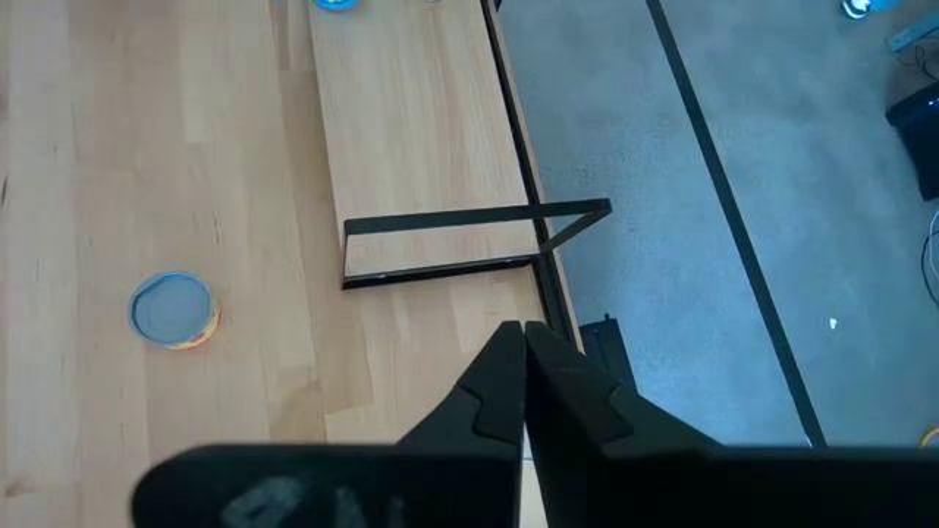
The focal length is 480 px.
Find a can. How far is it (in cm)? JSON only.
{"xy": [170, 308], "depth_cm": 40.1}
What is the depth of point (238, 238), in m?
0.46
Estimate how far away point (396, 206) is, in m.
0.47
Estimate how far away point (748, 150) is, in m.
1.89
